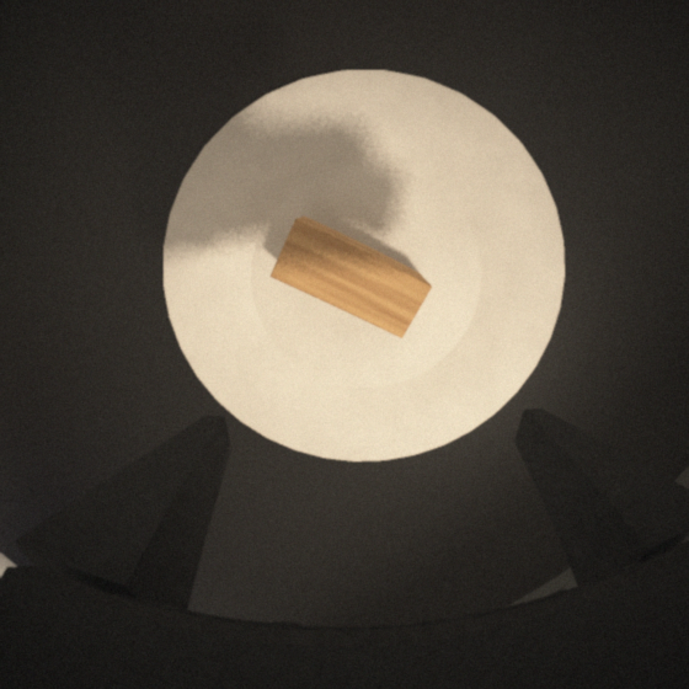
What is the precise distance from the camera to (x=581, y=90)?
16.6 centimetres

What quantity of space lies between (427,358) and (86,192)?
0.290 m

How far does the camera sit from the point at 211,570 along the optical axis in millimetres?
381

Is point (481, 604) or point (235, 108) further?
point (481, 604)

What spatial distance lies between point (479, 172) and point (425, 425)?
7.16 inches

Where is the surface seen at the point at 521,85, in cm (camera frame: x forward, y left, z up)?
(17.1, -12.0, 17.5)

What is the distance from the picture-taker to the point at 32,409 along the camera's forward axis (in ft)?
0.930

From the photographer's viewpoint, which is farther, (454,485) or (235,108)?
(454,485)

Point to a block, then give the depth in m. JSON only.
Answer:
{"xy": [351, 276], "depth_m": 0.186}

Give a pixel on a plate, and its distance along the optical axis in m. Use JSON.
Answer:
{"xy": [395, 201], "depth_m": 0.205}

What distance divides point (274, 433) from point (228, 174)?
184 millimetres

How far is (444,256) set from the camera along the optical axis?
21.8 cm

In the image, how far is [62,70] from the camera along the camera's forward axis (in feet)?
0.507

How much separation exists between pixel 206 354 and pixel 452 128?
0.218 metres

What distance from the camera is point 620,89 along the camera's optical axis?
0.525 ft

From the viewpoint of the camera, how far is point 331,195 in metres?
0.204

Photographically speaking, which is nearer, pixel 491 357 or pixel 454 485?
pixel 491 357

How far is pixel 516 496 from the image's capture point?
0.315 metres

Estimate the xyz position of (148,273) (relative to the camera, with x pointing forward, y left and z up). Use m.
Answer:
(0.227, 0.144, 0.052)
